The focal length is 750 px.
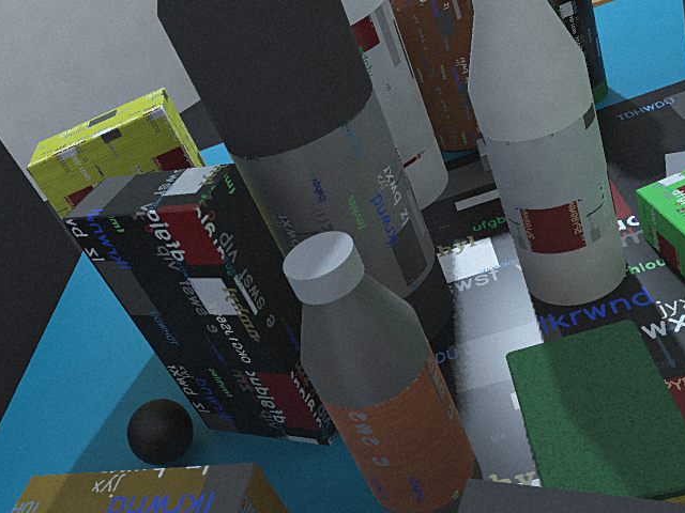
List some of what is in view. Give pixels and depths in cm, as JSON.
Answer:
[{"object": "sponge", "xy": [607, 419], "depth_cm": 33.8}, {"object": "ball", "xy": [160, 432], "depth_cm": 43.6}, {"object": "box", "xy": [207, 295], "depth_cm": 37.2}, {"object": "bottle", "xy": [379, 379], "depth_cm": 30.0}]

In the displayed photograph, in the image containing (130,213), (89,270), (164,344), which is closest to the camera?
(130,213)

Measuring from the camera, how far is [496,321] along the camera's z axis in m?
0.454

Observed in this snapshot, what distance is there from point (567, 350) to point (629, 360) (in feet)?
0.101

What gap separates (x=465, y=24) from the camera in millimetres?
562

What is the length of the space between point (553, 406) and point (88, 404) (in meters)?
0.342

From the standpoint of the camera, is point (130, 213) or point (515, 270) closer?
point (130, 213)

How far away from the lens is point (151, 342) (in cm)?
42.7

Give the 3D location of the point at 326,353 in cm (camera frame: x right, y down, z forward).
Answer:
(-0.6, 3.9, 30.1)

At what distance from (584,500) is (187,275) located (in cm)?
20.9

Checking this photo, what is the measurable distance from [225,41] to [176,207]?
81 mm

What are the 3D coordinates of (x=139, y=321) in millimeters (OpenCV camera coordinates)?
(-114, 36, 416)

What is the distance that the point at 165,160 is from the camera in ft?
1.507

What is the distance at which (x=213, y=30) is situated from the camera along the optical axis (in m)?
0.342

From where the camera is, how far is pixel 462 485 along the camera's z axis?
34.9 cm

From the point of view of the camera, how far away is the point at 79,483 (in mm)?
357

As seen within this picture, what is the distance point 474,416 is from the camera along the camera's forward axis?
1.321 ft

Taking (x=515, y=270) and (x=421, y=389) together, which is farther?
(x=515, y=270)
